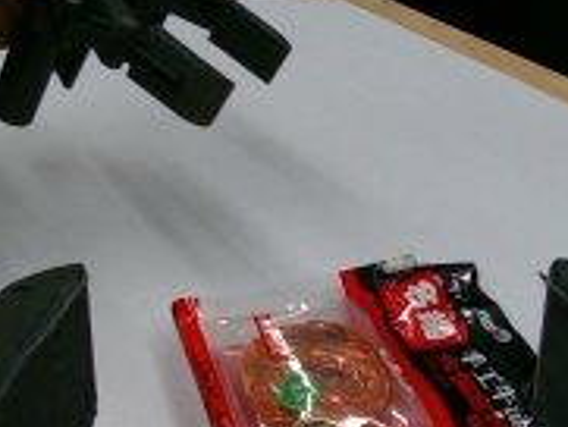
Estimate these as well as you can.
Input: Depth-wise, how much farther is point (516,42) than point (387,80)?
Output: 47 in
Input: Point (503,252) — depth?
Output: 15 in
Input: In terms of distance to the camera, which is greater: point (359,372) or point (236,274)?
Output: Point (236,274)
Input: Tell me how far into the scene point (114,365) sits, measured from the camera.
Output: 12 in
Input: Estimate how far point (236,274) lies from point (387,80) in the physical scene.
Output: 10 in
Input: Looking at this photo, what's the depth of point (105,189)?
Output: 16 in
